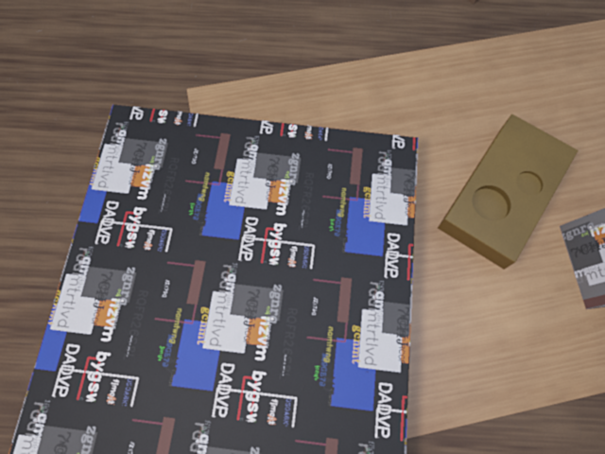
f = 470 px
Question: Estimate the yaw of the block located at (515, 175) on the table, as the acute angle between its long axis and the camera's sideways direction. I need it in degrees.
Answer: ~55 deg

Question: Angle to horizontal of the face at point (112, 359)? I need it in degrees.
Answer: ~0 deg

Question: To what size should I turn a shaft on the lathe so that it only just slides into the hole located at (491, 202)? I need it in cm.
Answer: ~3 centimetres

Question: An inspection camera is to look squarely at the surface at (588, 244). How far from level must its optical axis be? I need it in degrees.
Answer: ~26 deg

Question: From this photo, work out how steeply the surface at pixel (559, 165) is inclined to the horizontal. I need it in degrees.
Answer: ~0 deg

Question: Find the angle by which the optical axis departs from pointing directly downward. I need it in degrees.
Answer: ~20 deg

